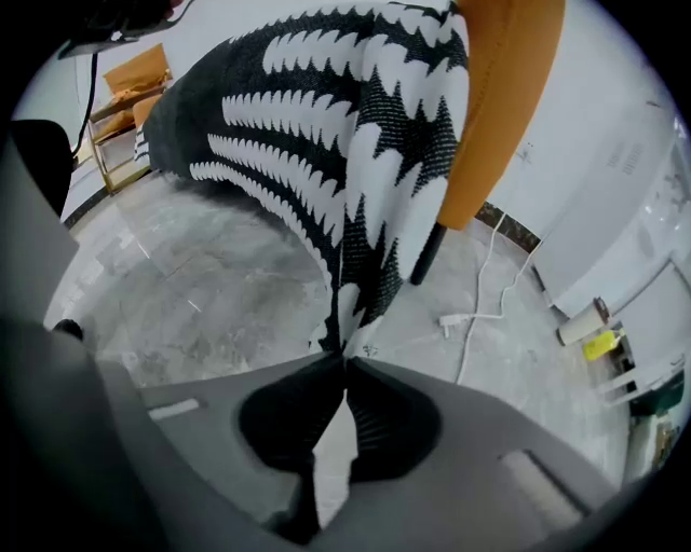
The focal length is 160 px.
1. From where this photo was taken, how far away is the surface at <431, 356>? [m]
0.229
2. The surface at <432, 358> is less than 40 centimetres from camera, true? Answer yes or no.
yes
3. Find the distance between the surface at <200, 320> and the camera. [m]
0.192
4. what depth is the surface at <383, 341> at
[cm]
23.2
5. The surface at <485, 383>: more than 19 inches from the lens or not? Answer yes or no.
no
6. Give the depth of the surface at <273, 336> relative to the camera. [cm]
20.5
